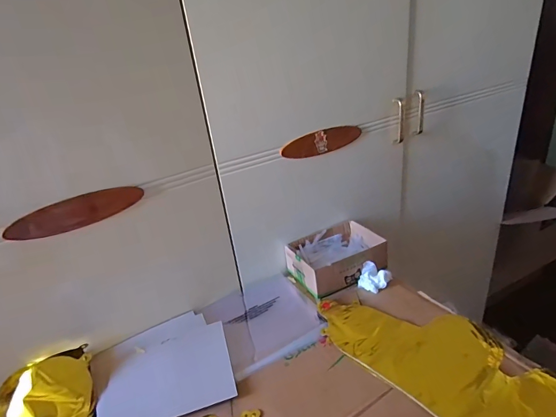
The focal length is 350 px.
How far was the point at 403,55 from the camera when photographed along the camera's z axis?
0.769 meters

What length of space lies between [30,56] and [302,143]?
49.8 cm

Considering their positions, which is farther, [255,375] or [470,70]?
[470,70]

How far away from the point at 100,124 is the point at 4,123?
0.499 feet

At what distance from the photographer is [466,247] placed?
132.7 cm

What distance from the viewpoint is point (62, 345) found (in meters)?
0.597

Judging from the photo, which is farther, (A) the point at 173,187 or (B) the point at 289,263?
(B) the point at 289,263

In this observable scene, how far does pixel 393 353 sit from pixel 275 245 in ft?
1.126

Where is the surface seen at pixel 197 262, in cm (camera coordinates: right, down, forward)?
(-16.5, 11.1, 72.1)

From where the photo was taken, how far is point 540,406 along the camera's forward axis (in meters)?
0.472

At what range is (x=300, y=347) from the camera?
60.7cm

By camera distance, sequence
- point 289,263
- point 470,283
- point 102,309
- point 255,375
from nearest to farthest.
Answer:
1. point 255,375
2. point 102,309
3. point 289,263
4. point 470,283

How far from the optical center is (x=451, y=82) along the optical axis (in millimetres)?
1175

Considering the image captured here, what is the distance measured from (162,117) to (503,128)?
3.372 ft

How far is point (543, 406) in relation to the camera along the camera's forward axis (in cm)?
47.3

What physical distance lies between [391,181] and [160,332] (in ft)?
2.042

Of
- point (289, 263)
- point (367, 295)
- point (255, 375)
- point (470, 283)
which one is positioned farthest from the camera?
point (470, 283)

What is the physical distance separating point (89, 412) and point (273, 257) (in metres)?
0.439

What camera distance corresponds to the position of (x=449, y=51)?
112.9 cm

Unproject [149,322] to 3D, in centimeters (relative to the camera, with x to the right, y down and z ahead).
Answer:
(-24.6, 21.8, 67.4)

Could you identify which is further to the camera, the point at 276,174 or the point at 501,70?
the point at 501,70

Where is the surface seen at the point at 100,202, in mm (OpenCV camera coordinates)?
(-279, -10, 554)

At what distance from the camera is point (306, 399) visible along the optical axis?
20.43 inches
